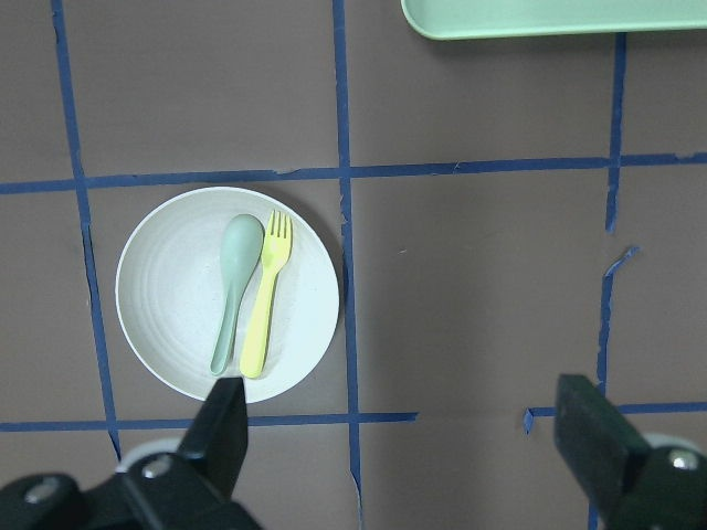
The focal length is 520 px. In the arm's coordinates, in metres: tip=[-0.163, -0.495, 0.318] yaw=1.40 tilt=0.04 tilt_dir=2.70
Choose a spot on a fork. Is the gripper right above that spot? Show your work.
Fork: pixel (278, 232)
Spot straight below the gripper: (379, 249)
Gap right in the picture: about -0.089 m
Gap up in the picture: about 0.018 m
Picture right, in the arm's axes = (cos(yaw), sin(yaw)) = (cos(1.40), sin(1.40)) = (0.170, 0.985)
Picture up, in the arm's axes = (-sin(yaw), cos(yaw)) = (-0.985, 0.170)
Move = gap right * picture right + gap up * picture up = -0.089 * (0.170, 0.985) + 0.018 * (-0.985, 0.170) = (-0.033, -0.085) m
New position = tip + move = (-0.163, -0.495) + (-0.033, -0.085) = (-0.196, -0.580) m
Distance to move = sqrt((-0.033)^2 + (-0.085)^2) = 0.091 m
Lined up (within 0.02 m)? 0.091 >= 0.02, so no
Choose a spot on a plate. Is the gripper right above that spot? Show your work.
Plate: pixel (168, 276)
Spot straight below the gripper: (379, 249)
Gap right in the picture: about -0.196 m
Gap up in the picture: about -0.022 m
Picture right, in the arm's axes = (cos(yaw), sin(yaw)) = (cos(1.40), sin(1.40)) = (0.170, 0.985)
Picture up, in the arm's axes = (-sin(yaw), cos(yaw)) = (-0.985, 0.170)
Move = gap right * picture right + gap up * picture up = -0.196 * (0.170, 0.985) + (-0.022) * (-0.985, 0.170) = (-0.012, -0.197) m
New position = tip + move = (-0.163, -0.495) + (-0.012, -0.197) = (-0.175, -0.692) m
Distance to move = sqrt((-0.012)^2 + (-0.197)^2) = 0.197 m
Lined up (within 0.02 m)? 0.197 >= 0.02, so no
